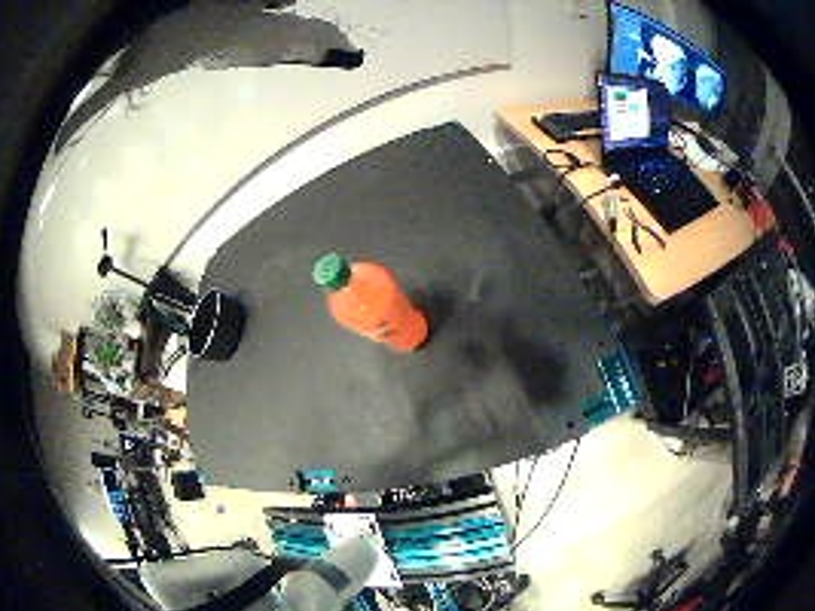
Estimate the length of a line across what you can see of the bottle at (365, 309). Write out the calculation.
Actual span ~ 6.8 cm
Edge pixels: (355, 331), (385, 271)
Apparent span = sqrt((385 - 355)**2 + (331 - 271)**2) = 67 px
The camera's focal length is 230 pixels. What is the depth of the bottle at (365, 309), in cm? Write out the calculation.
Distance = focal length * actual span / apparent span = 230 * 6.8 / 67 = 23.3 cm
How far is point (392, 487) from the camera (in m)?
0.304
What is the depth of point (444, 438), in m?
0.314
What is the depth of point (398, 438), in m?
0.330
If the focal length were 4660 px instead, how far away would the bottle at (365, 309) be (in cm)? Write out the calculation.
Distance = focal length * actual span / apparent span = 4660 * 6.8 / 67 = 473.0 cm
